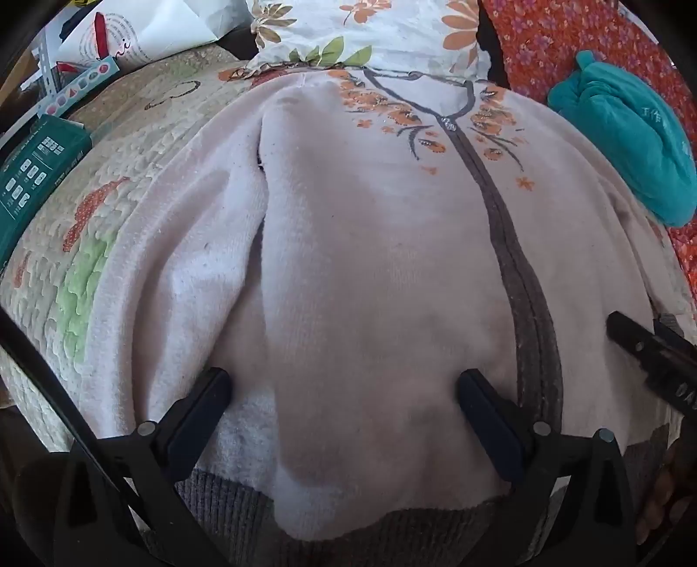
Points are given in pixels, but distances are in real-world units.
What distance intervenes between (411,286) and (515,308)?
0.181 ft

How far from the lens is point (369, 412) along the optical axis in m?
0.090

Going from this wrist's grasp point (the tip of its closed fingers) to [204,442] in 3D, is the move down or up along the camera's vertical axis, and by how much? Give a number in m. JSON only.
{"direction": "down", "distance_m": 0.019}

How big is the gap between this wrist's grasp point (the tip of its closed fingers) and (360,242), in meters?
0.061

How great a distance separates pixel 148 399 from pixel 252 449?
5.3 centimetres

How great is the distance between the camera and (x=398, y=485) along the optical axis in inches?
3.10

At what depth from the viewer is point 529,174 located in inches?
6.88

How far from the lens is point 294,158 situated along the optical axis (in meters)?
0.121

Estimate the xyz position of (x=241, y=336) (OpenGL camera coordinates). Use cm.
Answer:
(-4.6, -2.0, -11.2)

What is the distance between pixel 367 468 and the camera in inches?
3.07

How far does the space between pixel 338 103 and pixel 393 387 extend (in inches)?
11.28

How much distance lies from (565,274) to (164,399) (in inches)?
8.73

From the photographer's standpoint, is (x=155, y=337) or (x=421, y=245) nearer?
(x=155, y=337)

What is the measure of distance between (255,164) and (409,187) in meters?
0.098

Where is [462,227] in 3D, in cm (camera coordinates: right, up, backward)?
(6.9, 3.8, -14.3)

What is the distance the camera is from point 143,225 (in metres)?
0.140

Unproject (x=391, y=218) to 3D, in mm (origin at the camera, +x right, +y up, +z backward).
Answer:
(27, 42, -147)

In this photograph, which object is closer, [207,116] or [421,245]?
[421,245]

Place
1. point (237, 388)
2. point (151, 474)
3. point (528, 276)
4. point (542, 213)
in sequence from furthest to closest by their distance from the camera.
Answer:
point (542, 213)
point (528, 276)
point (237, 388)
point (151, 474)

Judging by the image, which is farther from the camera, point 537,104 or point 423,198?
point 537,104

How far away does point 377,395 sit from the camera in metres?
0.096

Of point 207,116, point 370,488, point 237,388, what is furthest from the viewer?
point 207,116

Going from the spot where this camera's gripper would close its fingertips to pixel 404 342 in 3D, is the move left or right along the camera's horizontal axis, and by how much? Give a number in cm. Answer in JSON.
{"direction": "right", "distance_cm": 2.5}

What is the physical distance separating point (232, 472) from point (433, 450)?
0.266ft

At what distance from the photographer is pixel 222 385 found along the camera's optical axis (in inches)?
3.66

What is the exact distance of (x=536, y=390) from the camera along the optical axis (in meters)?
0.091

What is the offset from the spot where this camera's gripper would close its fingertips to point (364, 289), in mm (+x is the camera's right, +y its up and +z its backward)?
(9, 36, 10)
